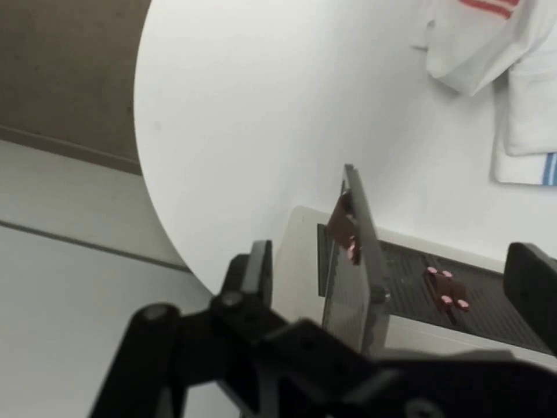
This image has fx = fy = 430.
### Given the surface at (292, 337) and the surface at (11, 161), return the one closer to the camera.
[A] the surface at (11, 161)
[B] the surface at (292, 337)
B

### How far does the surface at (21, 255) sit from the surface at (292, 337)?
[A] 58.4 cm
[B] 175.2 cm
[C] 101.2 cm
C

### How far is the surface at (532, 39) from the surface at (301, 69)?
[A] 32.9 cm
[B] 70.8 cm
A

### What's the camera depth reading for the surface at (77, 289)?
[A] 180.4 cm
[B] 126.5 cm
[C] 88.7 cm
C

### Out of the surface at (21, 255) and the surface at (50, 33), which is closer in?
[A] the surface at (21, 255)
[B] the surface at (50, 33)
A

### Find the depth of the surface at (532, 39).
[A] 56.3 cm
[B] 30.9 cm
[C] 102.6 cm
A

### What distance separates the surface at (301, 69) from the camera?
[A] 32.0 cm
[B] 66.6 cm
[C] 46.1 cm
B

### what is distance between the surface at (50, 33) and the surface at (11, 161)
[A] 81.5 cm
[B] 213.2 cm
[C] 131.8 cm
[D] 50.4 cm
D

